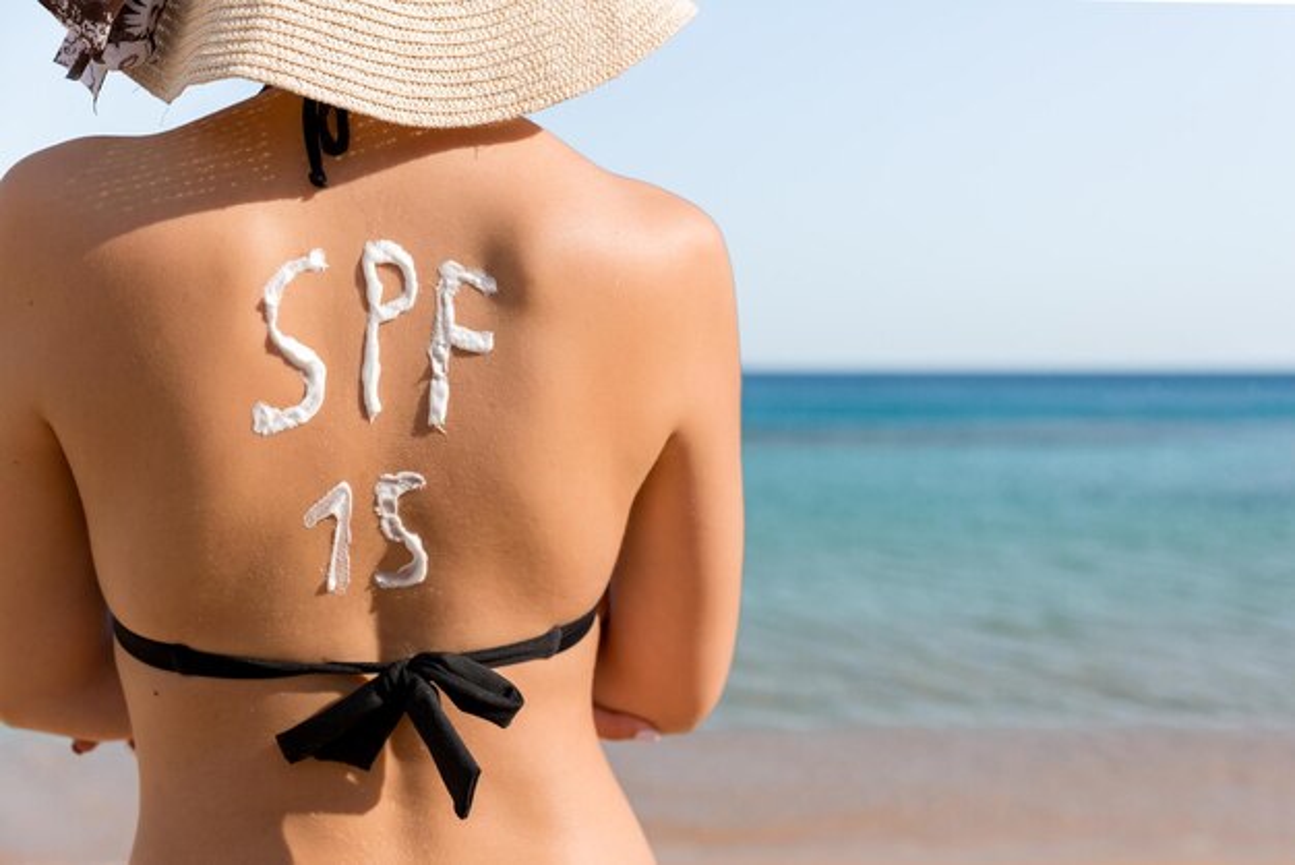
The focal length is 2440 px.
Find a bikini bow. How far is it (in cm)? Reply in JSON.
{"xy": [423, 708], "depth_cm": 142.7}
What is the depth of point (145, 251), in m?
1.371
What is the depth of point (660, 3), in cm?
149.2
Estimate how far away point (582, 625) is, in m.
1.511
